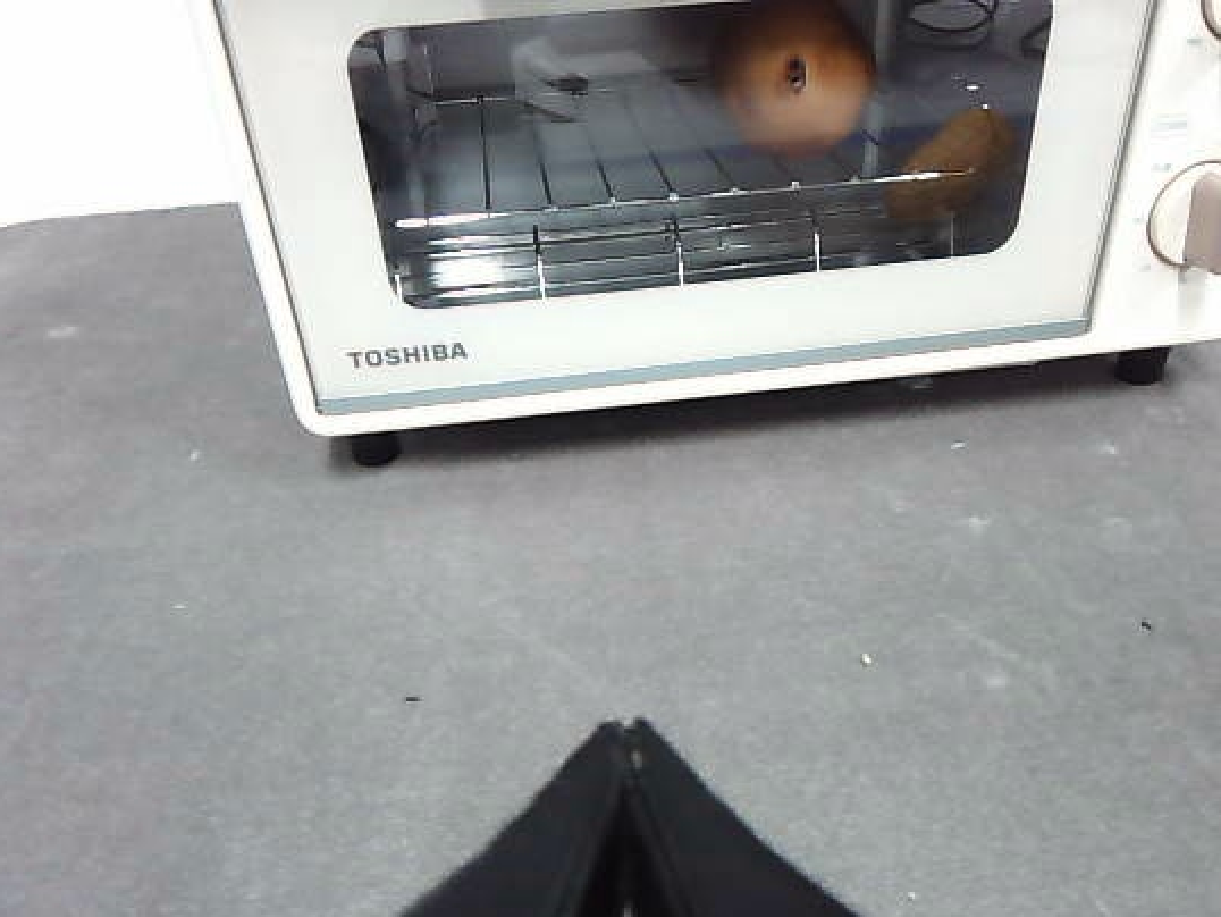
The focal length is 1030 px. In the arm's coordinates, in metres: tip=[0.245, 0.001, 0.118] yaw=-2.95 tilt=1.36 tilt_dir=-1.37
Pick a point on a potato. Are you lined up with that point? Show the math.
Potato: pixel (793, 76)
Spot straight below the gripper: below the picture
Gap right in the picture ≈ 0.058 m
Gap up in the picture ≈ 0.283 m
Picture right, in the arm's axes = (cos(yaw), sin(yaw)) = (cos(-2.95), sin(-2.95)) = (-0.982, -0.190)
Picture up, in the arm's axes = (-sin(yaw), cos(yaw)) = (0.190, -0.982)
Move = gap right * picture right + gap up * picture up = 0.058 * (-0.982, -0.190) + 0.283 * (0.190, -0.982) = (-0.003, -0.289) m
Target = tip + move = (0.245, 0.001) + (-0.003, -0.289) = (0.242, -0.288) m
Distance to move = sqrt((-0.003)^2 + (-0.289)^2) = 0.289 m
Lined up (within 0.02 m)? 0.289 >= 0.02, so no
